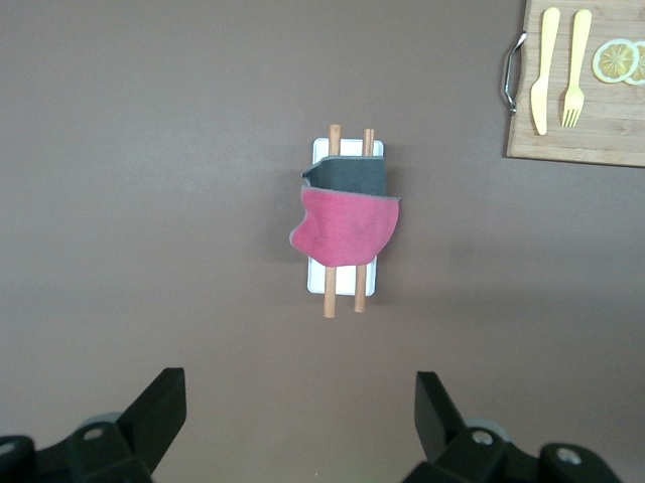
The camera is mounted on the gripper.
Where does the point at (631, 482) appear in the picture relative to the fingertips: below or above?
below
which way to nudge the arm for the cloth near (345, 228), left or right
right
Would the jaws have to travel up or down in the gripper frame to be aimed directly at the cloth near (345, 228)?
up
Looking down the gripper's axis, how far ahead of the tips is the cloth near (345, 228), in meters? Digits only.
0.329
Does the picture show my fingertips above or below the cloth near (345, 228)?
below
